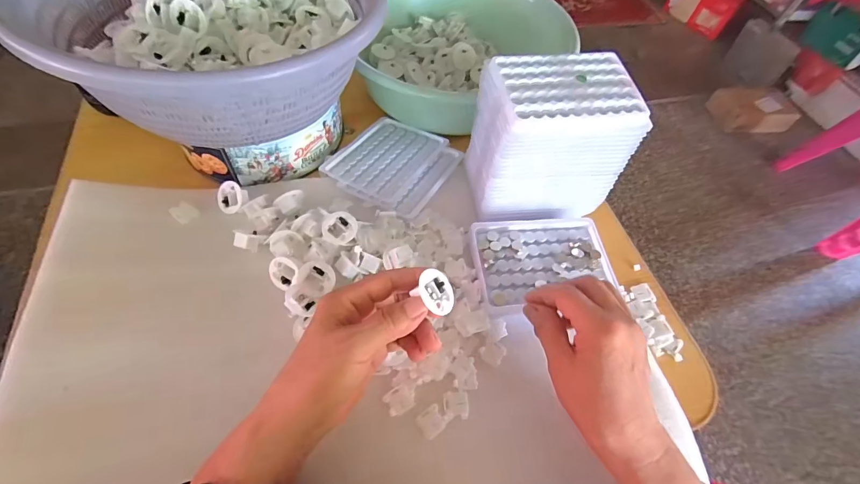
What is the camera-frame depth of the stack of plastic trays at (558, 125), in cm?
39.3
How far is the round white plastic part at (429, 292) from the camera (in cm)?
28.2
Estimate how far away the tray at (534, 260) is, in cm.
38.4
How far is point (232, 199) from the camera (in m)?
0.403
